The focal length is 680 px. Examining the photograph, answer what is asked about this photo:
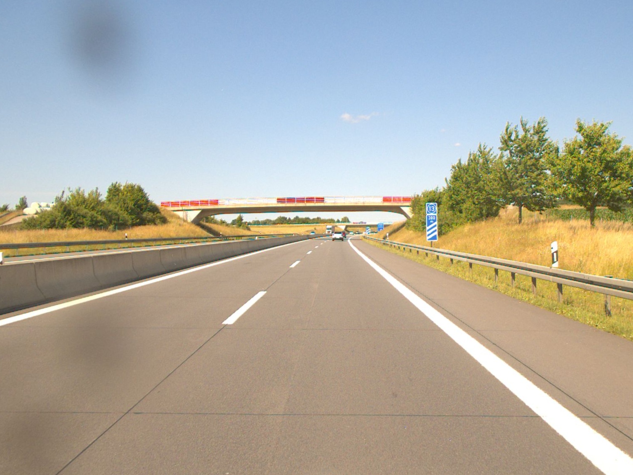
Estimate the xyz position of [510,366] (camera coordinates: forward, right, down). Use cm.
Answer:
(764, 221, 140)

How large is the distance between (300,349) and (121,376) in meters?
2.36

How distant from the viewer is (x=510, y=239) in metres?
38.4

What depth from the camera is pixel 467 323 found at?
11.3 meters

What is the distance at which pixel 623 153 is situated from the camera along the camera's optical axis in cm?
3370

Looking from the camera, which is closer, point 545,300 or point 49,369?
point 49,369

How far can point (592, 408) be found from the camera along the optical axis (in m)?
5.60

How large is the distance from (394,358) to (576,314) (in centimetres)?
577

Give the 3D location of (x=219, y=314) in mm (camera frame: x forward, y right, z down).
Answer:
(12523, -1766, 1334)

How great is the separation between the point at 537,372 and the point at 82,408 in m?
4.45

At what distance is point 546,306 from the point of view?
46.1ft

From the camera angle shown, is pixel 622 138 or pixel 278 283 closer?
pixel 278 283

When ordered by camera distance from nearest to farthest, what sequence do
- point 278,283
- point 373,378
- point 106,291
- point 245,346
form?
point 373,378 → point 245,346 → point 106,291 → point 278,283

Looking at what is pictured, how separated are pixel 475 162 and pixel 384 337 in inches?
2030

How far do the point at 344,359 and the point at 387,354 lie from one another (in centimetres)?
68

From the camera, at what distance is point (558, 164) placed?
113ft

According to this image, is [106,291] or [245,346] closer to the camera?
[245,346]

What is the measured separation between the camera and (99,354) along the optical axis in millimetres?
8418

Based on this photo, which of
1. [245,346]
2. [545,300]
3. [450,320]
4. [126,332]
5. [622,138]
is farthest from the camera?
[622,138]

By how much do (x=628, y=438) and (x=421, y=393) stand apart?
1911 millimetres

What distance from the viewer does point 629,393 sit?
6438 millimetres

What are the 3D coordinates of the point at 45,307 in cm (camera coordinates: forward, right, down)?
(1366, -533, 131)

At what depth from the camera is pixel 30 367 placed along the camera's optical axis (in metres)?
7.69
